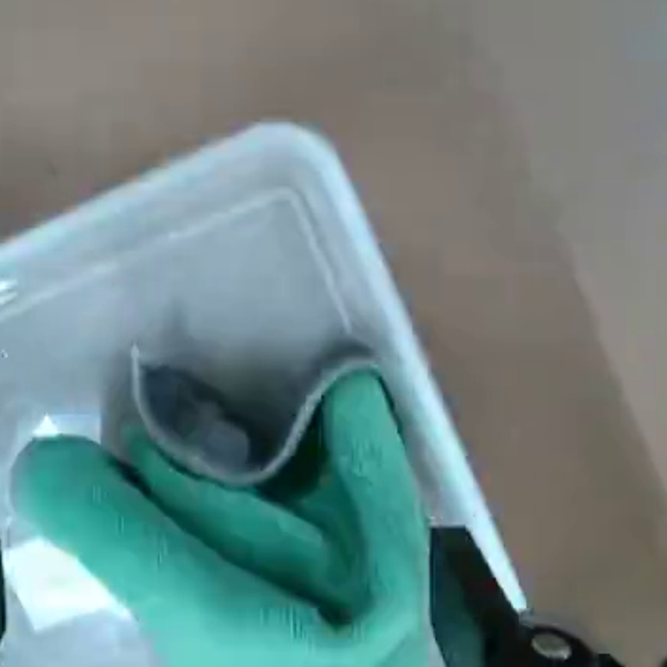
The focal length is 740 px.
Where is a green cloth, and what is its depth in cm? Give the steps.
Pixel: (287, 582)
Opposite edges: (107, 585), (423, 517)
Size in the image = sqrt((423 - 107)^2 + (585 - 517)^2) = 323 px
Real size: about 8.9 cm
Depth = focal length * real size / size in the image = 740 * 8.9 / 323 = 20.4 cm
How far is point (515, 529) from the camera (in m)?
0.28
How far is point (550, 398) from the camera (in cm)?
26.7
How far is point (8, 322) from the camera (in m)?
0.26
